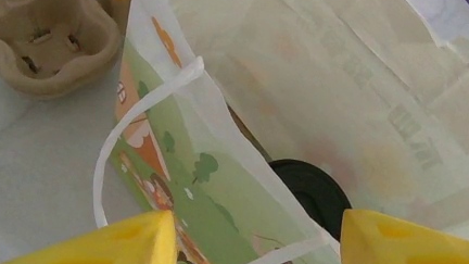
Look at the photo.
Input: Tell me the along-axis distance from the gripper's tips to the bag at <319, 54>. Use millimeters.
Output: 212 millimeters
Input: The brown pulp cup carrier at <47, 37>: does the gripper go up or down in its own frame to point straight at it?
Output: down
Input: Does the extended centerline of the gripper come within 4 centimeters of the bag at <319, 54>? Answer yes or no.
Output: no
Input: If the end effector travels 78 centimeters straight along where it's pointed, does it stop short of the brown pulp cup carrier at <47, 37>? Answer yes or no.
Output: no
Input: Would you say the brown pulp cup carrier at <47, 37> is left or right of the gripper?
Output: left
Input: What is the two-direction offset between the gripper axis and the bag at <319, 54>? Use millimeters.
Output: right: 46 millimeters, down: 51 millimeters
